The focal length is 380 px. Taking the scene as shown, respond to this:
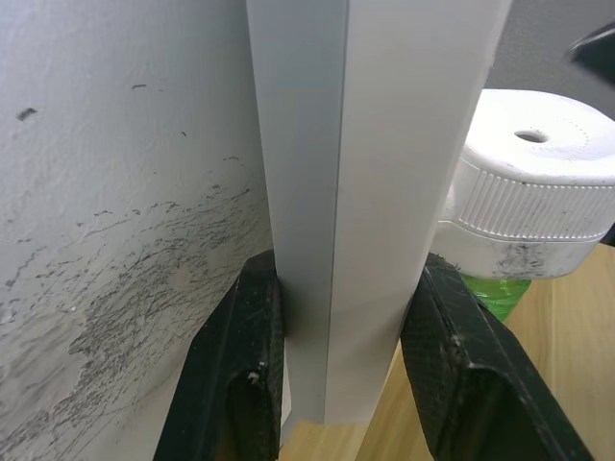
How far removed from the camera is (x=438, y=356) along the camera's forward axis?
0.208ft

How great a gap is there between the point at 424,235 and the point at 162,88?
64 millimetres

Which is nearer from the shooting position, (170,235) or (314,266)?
(314,266)

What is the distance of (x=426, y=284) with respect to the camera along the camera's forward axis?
0.072 m

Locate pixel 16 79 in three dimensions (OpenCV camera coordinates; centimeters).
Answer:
(-4.7, -2.4, 6.0)

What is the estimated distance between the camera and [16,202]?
66mm

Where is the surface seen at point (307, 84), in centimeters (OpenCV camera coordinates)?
(0.0, -2.0, 5.2)

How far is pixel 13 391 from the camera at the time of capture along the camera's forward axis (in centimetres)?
8.0

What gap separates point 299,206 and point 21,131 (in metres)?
0.049

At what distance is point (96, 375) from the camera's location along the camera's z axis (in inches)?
3.93

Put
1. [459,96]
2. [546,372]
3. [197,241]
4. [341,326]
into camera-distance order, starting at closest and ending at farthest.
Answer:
[459,96], [341,326], [197,241], [546,372]

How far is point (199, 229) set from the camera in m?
0.111

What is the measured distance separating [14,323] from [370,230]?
2.86 inches

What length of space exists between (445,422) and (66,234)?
0.081 m

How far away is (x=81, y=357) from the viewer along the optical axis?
0.093 metres

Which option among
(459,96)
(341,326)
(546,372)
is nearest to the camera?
(459,96)

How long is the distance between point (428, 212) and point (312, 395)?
2.56 inches

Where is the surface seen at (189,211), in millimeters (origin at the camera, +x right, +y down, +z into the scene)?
(-32, -5, 104)

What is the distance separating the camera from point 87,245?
0.269ft

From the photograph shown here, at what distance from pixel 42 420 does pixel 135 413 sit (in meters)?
0.035

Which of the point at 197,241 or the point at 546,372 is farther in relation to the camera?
the point at 546,372

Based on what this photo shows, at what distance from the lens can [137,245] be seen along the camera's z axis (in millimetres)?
94

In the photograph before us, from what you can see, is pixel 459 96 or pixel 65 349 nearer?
pixel 459 96
